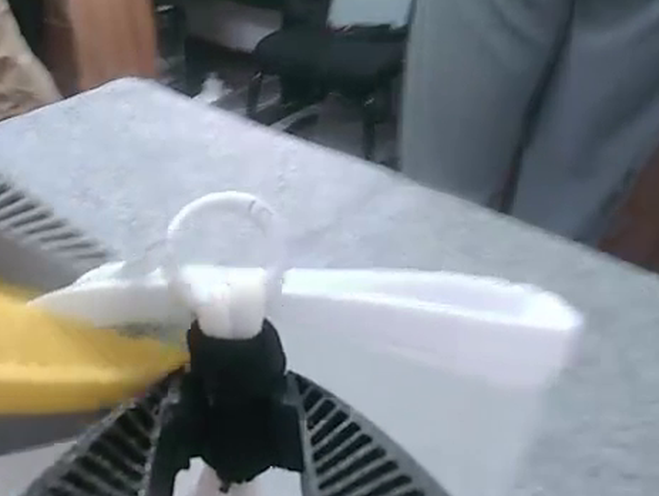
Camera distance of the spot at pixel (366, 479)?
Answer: Its depth is about 9.9 centimetres.
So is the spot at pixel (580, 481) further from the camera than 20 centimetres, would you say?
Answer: yes
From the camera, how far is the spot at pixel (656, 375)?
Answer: The depth is 42.6 centimetres.
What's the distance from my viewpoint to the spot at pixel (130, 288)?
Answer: Roughly 13.6 centimetres.
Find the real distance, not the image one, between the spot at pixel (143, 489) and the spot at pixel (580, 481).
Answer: Just about 32.1 centimetres.
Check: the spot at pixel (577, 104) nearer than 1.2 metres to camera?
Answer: yes
